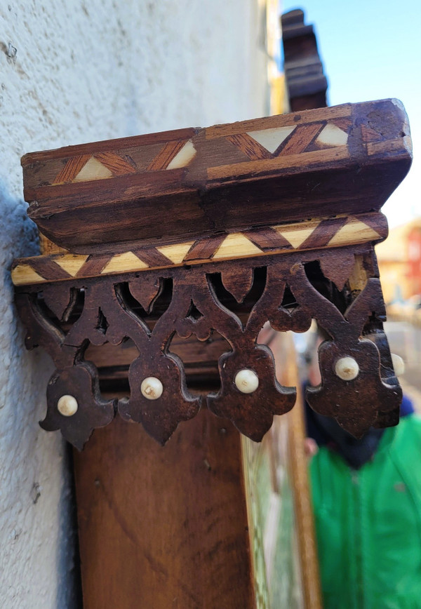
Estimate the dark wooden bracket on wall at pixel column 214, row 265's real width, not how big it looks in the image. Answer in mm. 134 mm
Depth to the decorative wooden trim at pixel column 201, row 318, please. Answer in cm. 16.8 cm
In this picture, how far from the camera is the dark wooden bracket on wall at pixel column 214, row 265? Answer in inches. 6.6 in
